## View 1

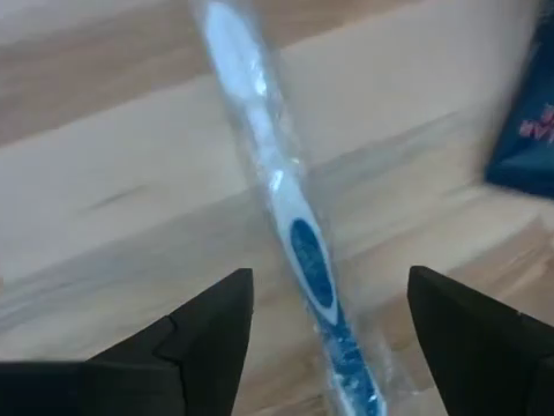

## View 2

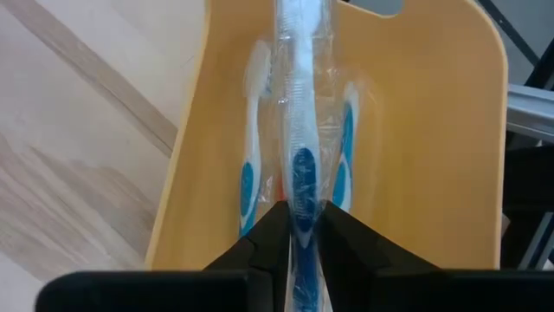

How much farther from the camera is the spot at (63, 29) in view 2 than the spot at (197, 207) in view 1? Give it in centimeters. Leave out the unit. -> 3.4
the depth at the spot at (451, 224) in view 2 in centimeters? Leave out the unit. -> 13.4
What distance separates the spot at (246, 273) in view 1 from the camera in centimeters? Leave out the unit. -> 10.1
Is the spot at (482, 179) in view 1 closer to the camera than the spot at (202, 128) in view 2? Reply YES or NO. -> YES
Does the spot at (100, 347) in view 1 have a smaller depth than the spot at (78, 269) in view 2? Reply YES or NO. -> YES
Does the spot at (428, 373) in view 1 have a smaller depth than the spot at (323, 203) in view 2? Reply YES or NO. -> NO
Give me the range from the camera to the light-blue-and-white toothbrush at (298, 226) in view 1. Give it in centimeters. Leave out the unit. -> 13.3
